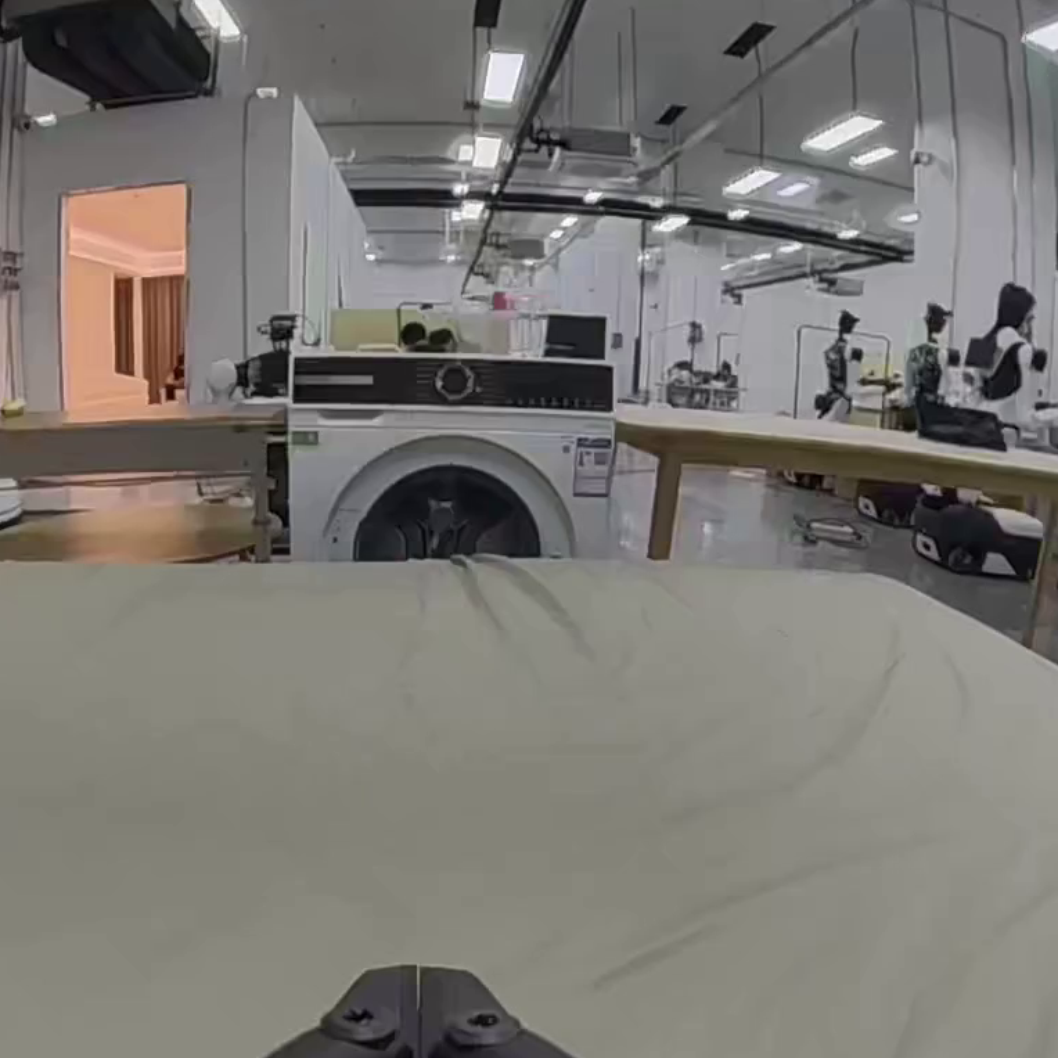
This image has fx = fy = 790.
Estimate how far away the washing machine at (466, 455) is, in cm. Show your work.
True size ≈ 57.7 cm
Edges: (288, 455), (612, 455)
Apparent size = 612 - 288 = 324 px
Depth = focal length · true size / apparent size = 790 · 57.7 / 324 = 140.7 cm
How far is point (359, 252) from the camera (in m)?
7.915
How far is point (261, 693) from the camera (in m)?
0.597
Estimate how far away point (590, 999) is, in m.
0.302
